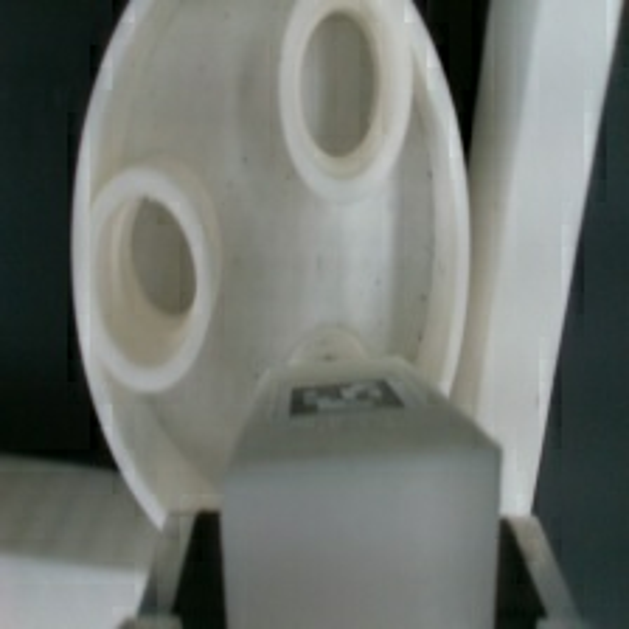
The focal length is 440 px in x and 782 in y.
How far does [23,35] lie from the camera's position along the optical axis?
127 mm

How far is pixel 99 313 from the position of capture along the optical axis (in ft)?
0.388

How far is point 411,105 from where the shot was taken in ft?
0.406

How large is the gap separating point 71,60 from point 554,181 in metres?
0.134

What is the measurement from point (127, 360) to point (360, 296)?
0.068m

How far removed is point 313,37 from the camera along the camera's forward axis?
0.417 feet

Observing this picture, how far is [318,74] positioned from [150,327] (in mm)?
65

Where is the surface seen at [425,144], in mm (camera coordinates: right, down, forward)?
(30, -26, 126)

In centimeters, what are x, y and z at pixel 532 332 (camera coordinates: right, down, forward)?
(5.7, 0.3, 11.9)

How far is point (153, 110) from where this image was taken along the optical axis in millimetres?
126

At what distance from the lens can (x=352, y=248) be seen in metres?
0.137

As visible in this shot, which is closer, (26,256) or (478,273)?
(478,273)

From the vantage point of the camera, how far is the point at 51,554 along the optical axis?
124 millimetres

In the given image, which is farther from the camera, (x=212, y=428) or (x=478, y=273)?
(x=212, y=428)

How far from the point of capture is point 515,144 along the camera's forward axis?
0.111 meters

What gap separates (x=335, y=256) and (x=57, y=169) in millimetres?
85

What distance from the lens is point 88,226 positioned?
0.112 meters

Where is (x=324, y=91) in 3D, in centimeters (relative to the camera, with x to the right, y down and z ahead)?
(0.2, -3.6, 13.0)

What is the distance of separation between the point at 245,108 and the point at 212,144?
0.038 feet

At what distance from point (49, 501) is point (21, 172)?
2.24 inches

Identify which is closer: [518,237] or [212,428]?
[518,237]
